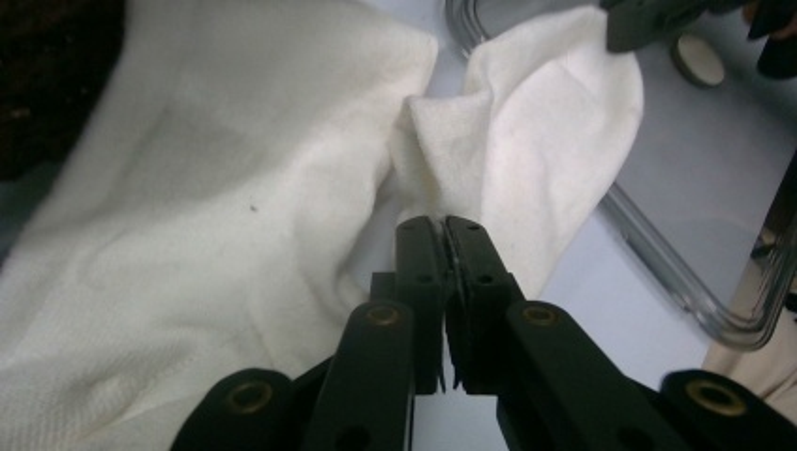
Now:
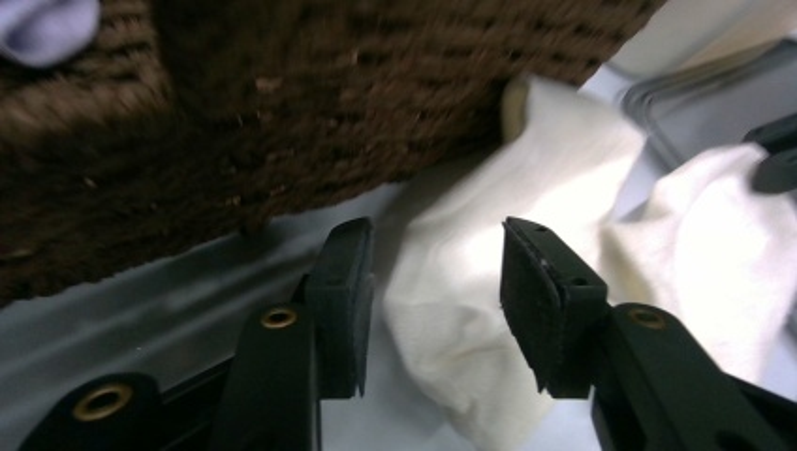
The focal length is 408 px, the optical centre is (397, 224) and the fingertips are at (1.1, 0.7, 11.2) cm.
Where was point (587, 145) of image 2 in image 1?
[324, 61]
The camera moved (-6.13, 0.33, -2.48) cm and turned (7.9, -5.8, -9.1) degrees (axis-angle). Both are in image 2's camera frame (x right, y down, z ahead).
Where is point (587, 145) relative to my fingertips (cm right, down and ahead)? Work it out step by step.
Match in image 1: (324, 61)
Lens distortion: small
With the camera's turn undone = (324, 61) rotated by (-7.9, 5.8, 9.1) degrees = (389, 119)
Parallax in x = 389 - 587 = -198 px
Pixels from centre = 389 - 397 = -8 px
Depth = (focal length * move right - pixels from centre * move ahead) / parallax = (408 * (-6.13) - (-8) * (-2.48)) / (-198) = (-2501.04 - 19.84) / (-198) = -2520.88 / (-198) = 12.7 cm
Right of the camera = (x - centre x) * depth / focal length = (587 - 397) * 12.7 / 408 = 5.9 cm
Down from the camera = (y - centre y) * depth / focal length = (145 - 224) * 12.7 / 408 = -2.5 cm
Offset = (right, down, depth) - fingertips = (5.9, -2.5, 12.7) - (1.1, 0.7, 11.2) = (4.8, -3.2, 1.5) cm
Would the fingertips close on that exact spot? no
